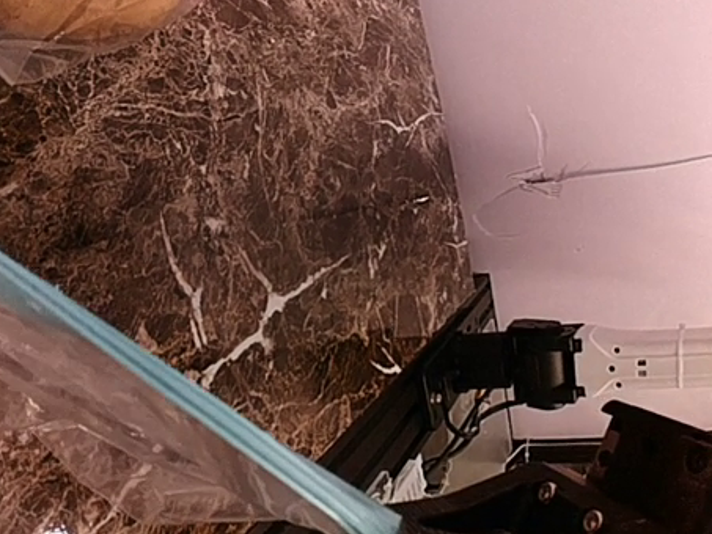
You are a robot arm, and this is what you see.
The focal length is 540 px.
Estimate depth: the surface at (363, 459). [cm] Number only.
40.0
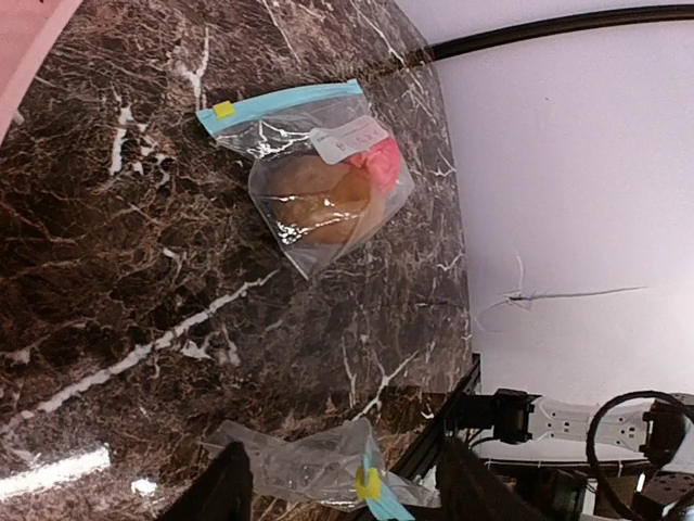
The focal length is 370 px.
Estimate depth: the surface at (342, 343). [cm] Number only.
31.8
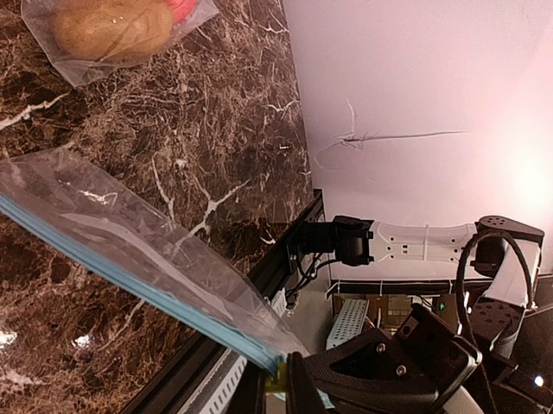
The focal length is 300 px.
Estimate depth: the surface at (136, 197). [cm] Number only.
22.5
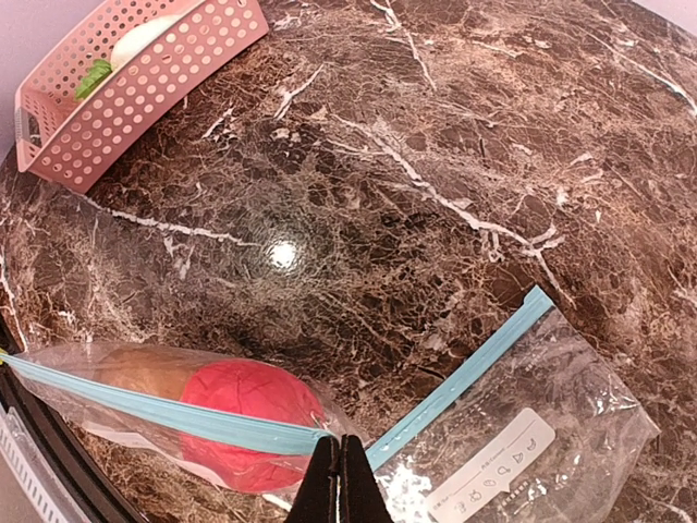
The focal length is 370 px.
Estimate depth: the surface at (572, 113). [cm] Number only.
24.6
